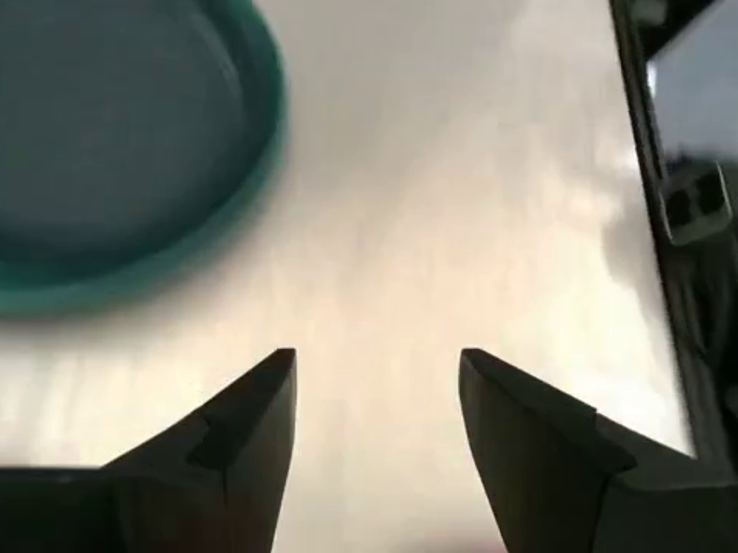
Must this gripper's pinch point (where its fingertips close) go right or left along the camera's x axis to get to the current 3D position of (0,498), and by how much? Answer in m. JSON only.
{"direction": "left", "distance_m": 0.027}

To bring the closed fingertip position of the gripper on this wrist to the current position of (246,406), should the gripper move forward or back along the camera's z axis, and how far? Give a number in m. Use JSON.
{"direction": "back", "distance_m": 0.036}

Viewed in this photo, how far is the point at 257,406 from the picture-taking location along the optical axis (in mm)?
74

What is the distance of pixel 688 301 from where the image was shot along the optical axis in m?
0.35

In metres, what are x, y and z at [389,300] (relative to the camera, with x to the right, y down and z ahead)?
(0.011, 0.014, 0.285)

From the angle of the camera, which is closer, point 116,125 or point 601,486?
point 601,486

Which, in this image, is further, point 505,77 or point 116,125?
point 505,77

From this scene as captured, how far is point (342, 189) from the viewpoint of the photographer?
301 millimetres

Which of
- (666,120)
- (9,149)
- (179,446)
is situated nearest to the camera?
(179,446)

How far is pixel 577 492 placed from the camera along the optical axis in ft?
0.22

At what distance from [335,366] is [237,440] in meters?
0.20

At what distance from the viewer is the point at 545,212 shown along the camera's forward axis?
0.34m

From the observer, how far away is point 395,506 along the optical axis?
9.75 inches

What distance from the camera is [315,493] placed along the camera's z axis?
0.24 meters

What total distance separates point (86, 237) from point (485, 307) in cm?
22.0

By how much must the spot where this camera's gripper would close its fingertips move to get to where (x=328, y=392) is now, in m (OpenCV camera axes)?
(-0.023, 0.040, 0.147)

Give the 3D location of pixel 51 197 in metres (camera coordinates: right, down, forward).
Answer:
(-0.156, -0.039, 0.232)

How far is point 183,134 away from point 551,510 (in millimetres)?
254

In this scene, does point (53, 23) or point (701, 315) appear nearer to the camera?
point (53, 23)

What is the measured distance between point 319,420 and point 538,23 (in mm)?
353

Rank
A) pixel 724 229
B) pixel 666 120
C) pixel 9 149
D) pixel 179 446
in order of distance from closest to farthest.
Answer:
pixel 179 446
pixel 9 149
pixel 724 229
pixel 666 120

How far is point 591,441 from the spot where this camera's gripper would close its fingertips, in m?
0.05

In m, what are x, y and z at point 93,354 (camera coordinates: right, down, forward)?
(-0.133, 0.038, 0.229)

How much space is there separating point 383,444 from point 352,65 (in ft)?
0.80

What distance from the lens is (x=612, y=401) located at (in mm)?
306

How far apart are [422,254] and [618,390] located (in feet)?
0.47

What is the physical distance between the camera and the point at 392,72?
0.34 m
